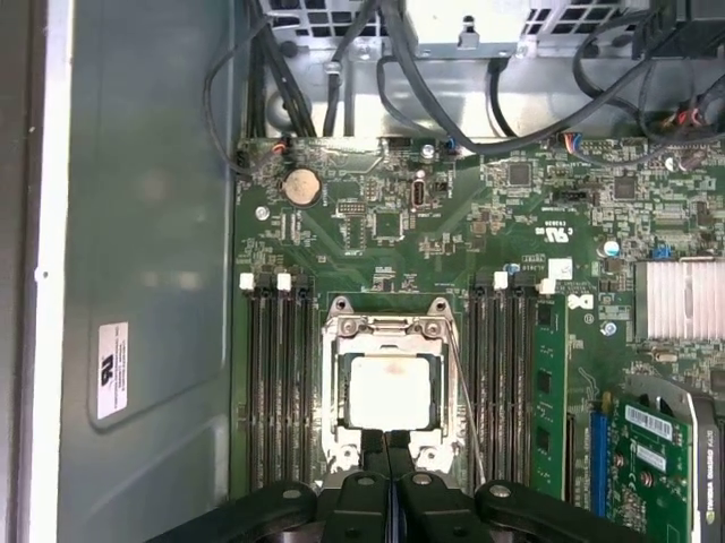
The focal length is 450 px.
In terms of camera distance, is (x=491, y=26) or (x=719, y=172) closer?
(x=491, y=26)

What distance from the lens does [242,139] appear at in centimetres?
26.2

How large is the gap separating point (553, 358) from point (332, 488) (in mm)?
149

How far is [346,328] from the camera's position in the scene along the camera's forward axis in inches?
9.79

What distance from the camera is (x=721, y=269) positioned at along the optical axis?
239 mm

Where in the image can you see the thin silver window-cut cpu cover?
(390,336)

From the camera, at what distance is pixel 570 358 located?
0.812ft

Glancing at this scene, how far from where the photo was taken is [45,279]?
110 mm

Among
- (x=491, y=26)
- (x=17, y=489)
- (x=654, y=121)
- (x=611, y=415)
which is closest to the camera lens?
(x=17, y=489)

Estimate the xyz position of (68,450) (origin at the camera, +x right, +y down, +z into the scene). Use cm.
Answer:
(-8.4, 5.0, 12.8)

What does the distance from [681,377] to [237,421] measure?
24.8 centimetres

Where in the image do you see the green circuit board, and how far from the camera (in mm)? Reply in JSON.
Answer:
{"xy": [373, 225], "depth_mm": 255}

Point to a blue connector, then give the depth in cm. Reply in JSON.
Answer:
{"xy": [598, 464], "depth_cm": 23.8}

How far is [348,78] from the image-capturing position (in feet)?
0.90

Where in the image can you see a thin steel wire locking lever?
(467, 402)

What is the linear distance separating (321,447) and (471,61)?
0.24m

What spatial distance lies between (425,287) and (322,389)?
81mm

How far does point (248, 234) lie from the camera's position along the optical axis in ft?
0.85

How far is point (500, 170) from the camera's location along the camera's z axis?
0.830 feet

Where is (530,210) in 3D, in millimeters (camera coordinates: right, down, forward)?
(96, -37, 251)

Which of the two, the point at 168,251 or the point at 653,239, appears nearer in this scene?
the point at 168,251
